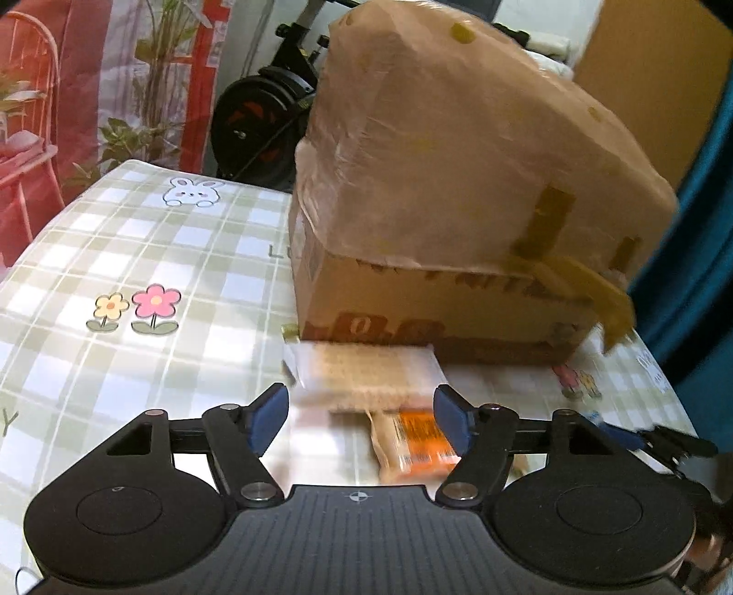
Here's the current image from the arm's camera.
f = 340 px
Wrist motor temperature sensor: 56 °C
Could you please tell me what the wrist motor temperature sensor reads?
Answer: The wrist motor temperature sensor reads 56 °C.
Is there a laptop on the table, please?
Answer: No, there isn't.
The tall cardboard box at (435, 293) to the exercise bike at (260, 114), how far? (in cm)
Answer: 111.6
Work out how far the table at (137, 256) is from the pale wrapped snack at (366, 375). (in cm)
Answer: 22.6
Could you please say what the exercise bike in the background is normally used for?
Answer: It is normally used for indoor cycling workouts.
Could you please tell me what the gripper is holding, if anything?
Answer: The gripper's jaws are open and it doesn't appear to be holding anything.
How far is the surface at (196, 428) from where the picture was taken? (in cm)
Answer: 8.3
